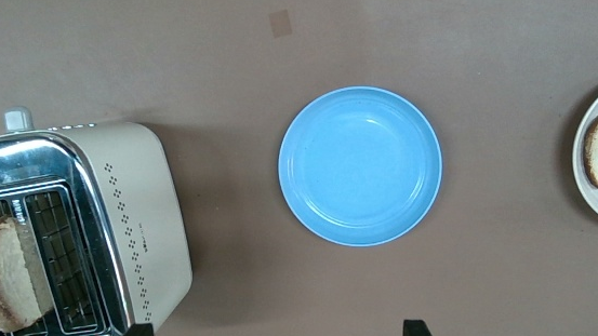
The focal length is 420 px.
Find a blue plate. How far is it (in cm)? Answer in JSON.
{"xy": [361, 156], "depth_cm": 52.4}
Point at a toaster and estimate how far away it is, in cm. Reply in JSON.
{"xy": [90, 188], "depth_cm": 37.6}
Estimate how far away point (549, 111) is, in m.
0.508
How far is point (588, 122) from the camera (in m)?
0.498
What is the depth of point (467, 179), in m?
0.528
